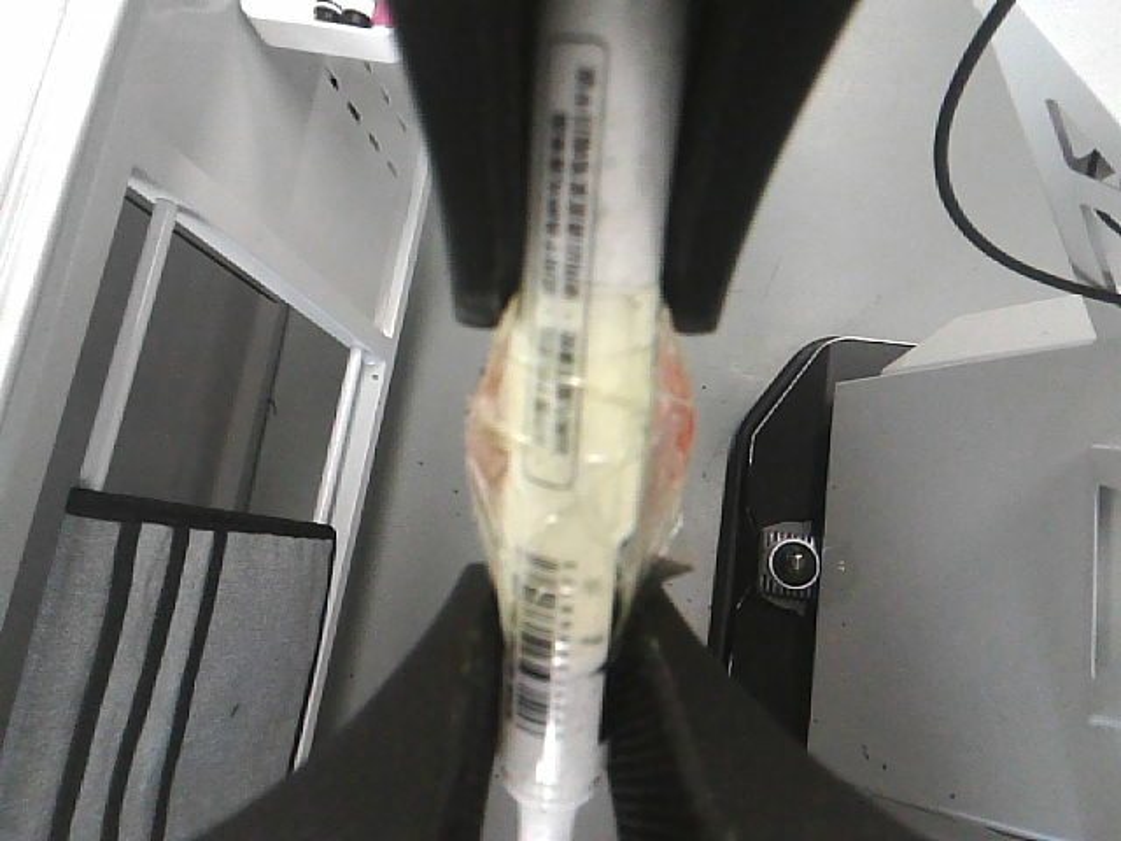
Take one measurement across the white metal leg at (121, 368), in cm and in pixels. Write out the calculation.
Physical size ≈ 12.9 cm
Edge pixels: (90, 486), (167, 201)
Size in the image = √((167 − 90)² + (486 − 201)²) = 295 px
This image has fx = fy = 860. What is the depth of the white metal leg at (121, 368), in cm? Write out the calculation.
Distance = focal length × physical size ÷ size in the image = 860 × 12.9 ÷ 295 = 37.6 cm
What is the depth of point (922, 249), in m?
1.08
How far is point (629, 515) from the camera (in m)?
0.09
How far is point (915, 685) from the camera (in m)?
0.63
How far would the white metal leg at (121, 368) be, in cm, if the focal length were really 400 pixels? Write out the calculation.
Distance = focal length × physical size ÷ size in the image = 400 × 12.9 ÷ 295 = 17.5 cm
